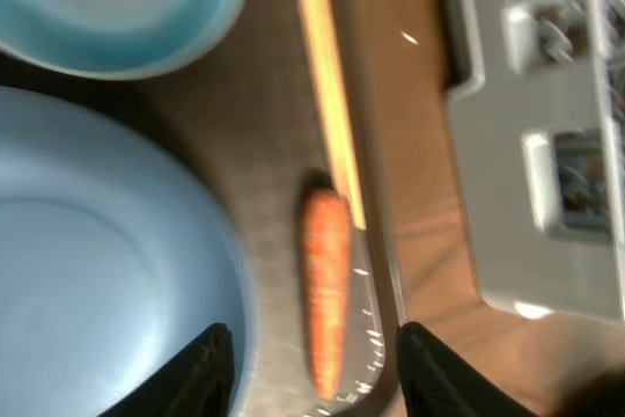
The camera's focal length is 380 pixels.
Operator: In a left-right flipped copy of this picture, which side would the light-blue cup at pixel (104, 39) be on relative to the carrot at pixel (325, 239), left or right?
Robot: right
Operator: If a tool sweeps the light-blue cup at pixel (104, 39) leftward in the camera image, does the light-blue cup at pixel (104, 39) get closer to the carrot at pixel (325, 239)?
Robot: no
Operator: If this image were a map with north pointing up, which of the light-blue cup at pixel (104, 39) or the carrot at pixel (325, 239) would lie further north?
Robot: the light-blue cup
